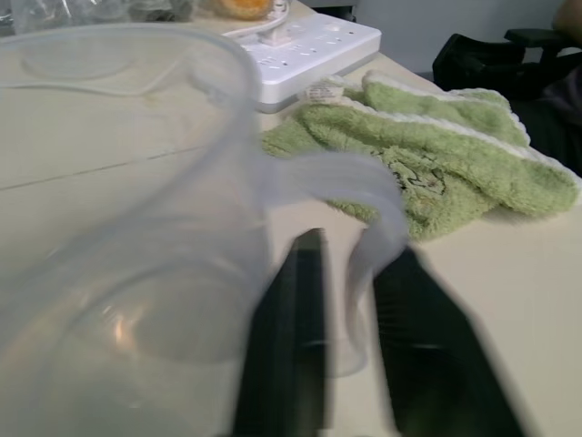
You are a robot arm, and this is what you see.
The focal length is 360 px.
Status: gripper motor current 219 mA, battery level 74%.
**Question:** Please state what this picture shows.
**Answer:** The picture shows a translucent plastic vessel with a handle close to the dark jaws of a gripper, with a folded towel and a white power strip behind it.

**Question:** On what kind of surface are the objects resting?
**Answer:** A pale, flat tabletop.

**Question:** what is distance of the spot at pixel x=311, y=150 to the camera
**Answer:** 24.2 centimeters.

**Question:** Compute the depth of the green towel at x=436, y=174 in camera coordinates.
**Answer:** 21.7 centimeters.

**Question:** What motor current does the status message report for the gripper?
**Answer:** The reported gripper motor current is 219 mA.

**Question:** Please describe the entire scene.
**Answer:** A translucent, handled container fills the left side of the view, and two dark, blurred gripper fingers reach in from the bottom near its handle. Behind them, a green towel with white edging and a white power strip lie on a light-coloured table. Clear plastic items and a rounded orange object are partly visible at the top, and part of a black chair appears at the upper right.

